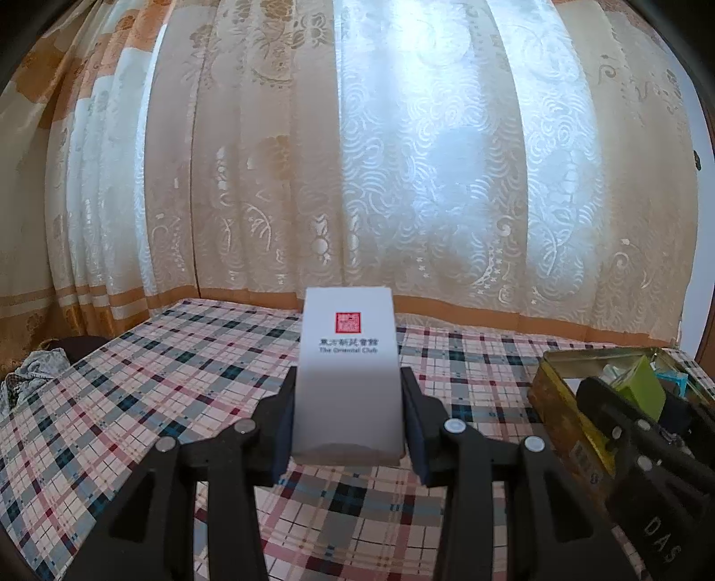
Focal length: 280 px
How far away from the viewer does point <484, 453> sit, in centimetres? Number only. 6.3
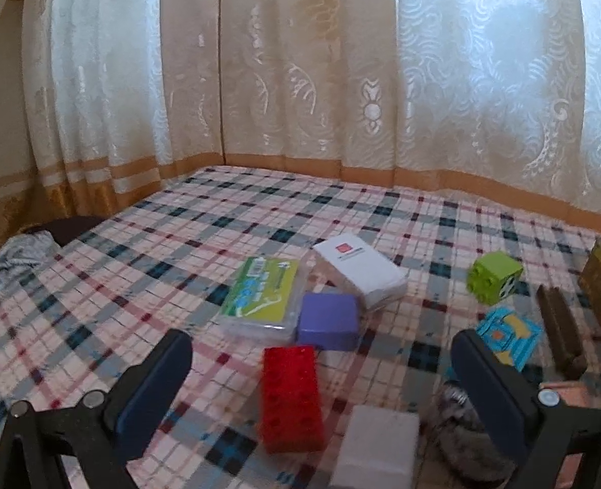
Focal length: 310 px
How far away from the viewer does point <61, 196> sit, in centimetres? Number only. 80.5
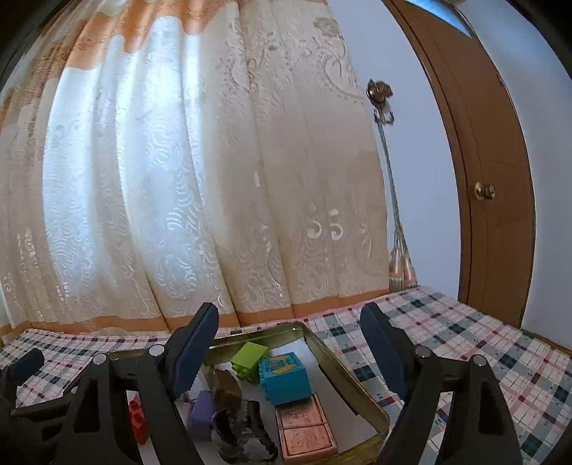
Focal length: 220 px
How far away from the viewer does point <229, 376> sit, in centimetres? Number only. 19.9
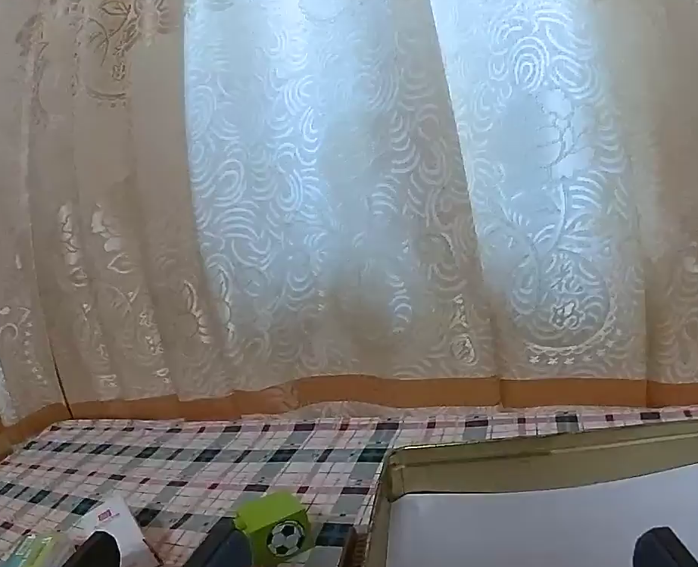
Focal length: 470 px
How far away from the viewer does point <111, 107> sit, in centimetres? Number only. 48.5
